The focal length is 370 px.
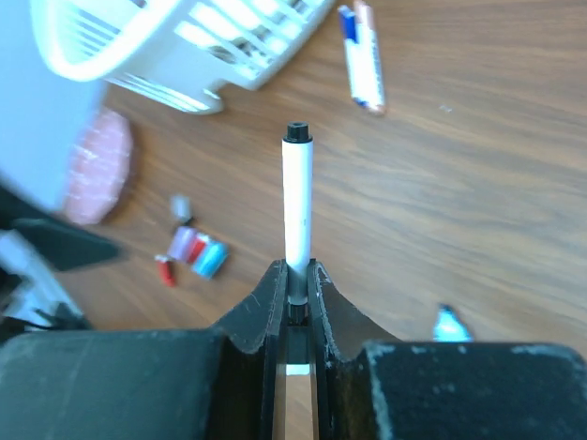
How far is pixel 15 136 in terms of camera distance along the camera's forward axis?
26.09 inches

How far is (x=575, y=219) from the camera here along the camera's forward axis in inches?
9.64

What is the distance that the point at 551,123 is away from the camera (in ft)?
0.867

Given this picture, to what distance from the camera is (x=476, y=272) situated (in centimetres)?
27.5

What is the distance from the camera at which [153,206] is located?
54.1cm

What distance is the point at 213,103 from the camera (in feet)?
1.507

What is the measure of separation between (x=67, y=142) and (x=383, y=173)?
657mm

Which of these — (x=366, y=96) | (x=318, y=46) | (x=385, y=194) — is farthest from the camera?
(x=318, y=46)

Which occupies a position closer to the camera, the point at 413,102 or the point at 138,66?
the point at 413,102

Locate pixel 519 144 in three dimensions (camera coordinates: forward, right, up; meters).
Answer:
(0.274, 0.172, 0.058)

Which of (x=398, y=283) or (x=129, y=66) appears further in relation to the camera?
(x=129, y=66)

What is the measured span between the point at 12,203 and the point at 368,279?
0.279 m

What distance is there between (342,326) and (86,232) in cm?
24.7

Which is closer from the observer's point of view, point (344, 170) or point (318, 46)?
point (344, 170)

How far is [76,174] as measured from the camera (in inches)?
26.25

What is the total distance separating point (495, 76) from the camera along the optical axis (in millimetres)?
294

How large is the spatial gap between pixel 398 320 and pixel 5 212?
30.5 cm

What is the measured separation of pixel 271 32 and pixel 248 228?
0.696 feet

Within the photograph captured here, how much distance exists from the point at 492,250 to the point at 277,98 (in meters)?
0.287

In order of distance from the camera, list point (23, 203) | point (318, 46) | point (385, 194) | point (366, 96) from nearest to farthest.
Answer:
point (23, 203)
point (385, 194)
point (366, 96)
point (318, 46)

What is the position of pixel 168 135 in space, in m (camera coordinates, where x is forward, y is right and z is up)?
(0.554, -0.186, 0.126)

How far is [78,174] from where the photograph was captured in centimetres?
66.5

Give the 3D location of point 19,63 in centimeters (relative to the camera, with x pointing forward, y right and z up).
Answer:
(63.2, -46.4, 26.5)
